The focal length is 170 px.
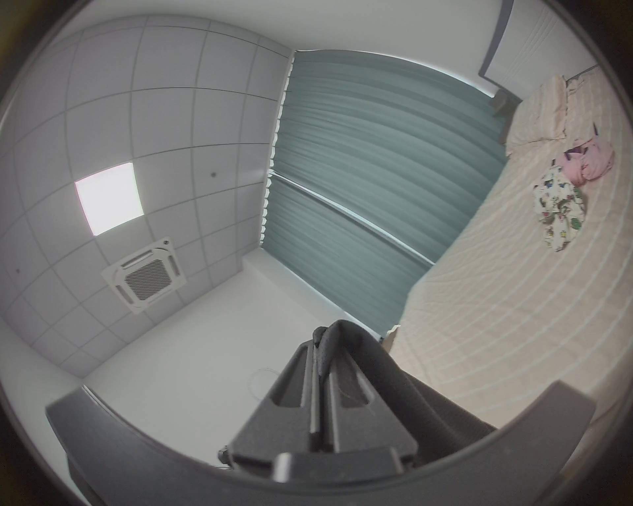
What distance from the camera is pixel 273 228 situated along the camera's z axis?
303.5cm

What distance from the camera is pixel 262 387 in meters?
1.968

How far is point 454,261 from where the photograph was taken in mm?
1044

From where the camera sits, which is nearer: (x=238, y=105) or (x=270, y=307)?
(x=238, y=105)

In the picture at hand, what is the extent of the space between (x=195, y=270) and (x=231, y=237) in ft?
2.605

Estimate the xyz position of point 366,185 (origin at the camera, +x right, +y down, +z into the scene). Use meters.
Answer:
(0.565, -0.760, 1.803)

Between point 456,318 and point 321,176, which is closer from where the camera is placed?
point 456,318

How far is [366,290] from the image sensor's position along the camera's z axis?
244.5cm

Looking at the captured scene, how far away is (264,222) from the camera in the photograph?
10.162 ft

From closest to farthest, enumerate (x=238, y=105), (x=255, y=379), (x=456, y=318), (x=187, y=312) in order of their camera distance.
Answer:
(x=456, y=318)
(x=238, y=105)
(x=255, y=379)
(x=187, y=312)

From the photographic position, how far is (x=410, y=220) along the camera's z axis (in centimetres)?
168.6

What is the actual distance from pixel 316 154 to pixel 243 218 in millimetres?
1561

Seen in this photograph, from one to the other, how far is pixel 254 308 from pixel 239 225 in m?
1.456

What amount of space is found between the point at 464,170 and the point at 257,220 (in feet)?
10.028

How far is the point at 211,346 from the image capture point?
219.7cm

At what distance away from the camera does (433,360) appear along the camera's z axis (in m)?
0.620

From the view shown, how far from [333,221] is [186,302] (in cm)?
278.4

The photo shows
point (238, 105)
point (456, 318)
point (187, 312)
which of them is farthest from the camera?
point (187, 312)

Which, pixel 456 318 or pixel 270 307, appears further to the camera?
pixel 270 307

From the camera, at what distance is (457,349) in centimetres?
52.2

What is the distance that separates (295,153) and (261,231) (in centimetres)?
167.5

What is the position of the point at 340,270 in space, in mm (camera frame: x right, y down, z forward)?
(375, 256, 2554)

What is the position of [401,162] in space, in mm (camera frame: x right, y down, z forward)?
(855, -910, 1484)
